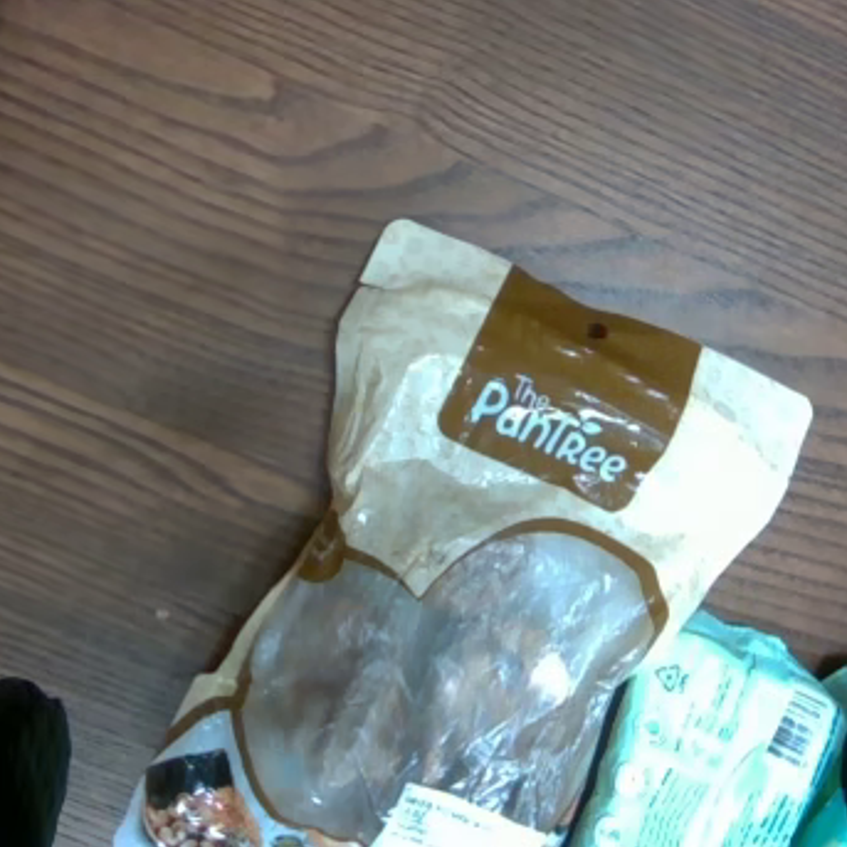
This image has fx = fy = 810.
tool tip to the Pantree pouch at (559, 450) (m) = 0.163
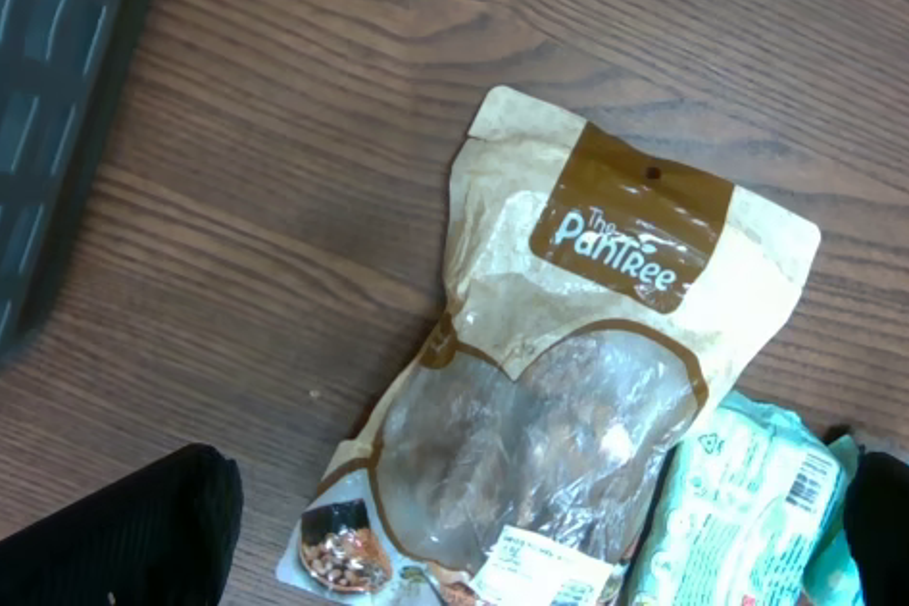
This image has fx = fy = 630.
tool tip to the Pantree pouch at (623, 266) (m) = 0.163
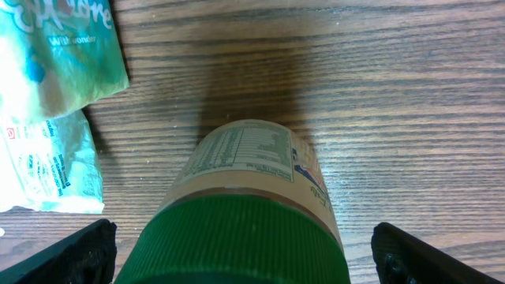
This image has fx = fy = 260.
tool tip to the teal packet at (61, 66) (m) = 0.087
